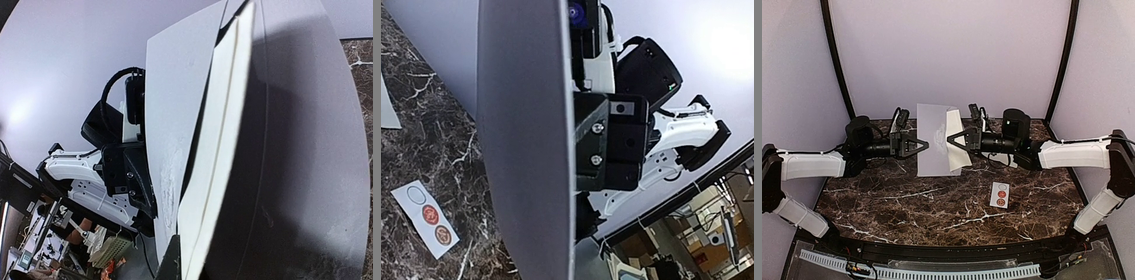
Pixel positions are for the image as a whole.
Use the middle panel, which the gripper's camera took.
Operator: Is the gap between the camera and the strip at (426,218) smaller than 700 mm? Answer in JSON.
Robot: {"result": true}
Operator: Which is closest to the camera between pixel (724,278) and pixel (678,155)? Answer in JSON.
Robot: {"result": "pixel (678,155)"}
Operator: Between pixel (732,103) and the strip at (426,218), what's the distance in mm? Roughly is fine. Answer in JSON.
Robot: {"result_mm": 787}
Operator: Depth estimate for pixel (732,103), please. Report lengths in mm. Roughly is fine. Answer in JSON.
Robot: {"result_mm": 743}
